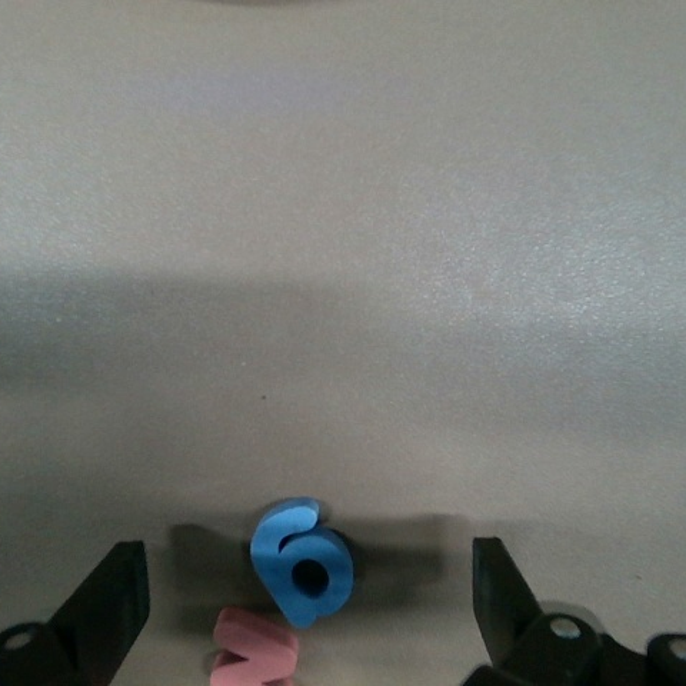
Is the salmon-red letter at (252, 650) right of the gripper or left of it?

left

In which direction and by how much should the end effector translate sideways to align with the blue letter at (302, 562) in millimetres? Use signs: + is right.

-2

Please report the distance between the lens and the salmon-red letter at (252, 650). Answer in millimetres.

154

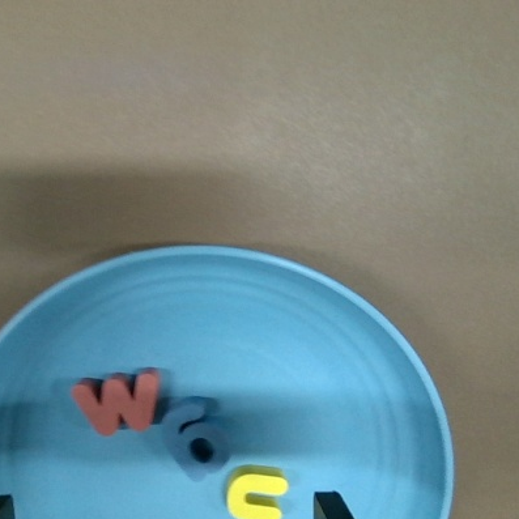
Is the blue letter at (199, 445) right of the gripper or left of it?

right

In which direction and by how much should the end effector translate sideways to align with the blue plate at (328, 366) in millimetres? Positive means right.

64

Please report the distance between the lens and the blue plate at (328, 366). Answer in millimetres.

204

